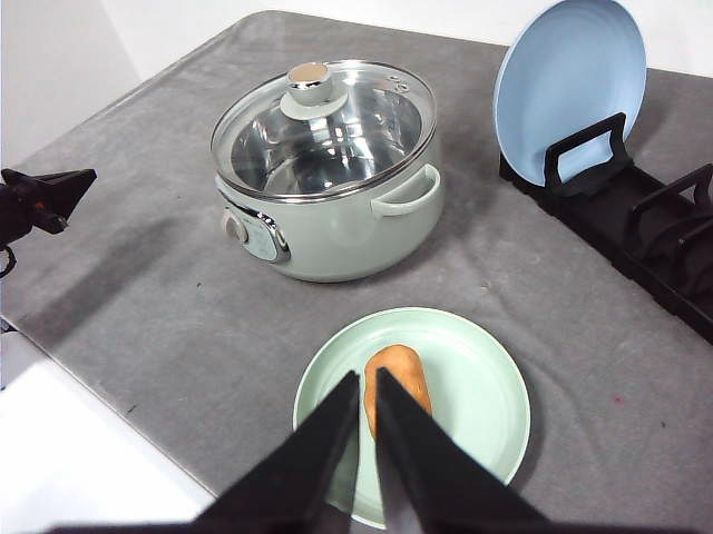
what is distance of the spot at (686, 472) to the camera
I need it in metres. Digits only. 0.388
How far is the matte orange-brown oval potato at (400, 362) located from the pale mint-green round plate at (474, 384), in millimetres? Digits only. 78
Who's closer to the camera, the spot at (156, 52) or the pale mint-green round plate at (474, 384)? pale mint-green round plate at (474, 384)
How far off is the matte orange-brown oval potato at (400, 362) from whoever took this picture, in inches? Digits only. 16.7
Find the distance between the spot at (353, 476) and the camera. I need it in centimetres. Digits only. 10.5
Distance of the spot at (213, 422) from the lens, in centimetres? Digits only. 47.6
